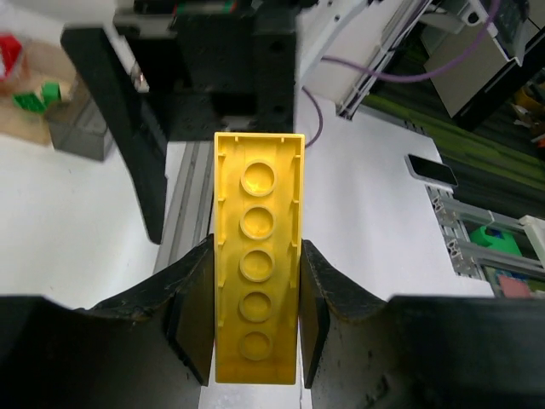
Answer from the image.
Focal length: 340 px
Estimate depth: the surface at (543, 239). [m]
0.82 m.
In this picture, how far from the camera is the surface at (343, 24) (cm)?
46 cm.
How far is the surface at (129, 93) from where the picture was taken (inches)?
7 in.
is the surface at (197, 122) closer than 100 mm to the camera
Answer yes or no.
No.
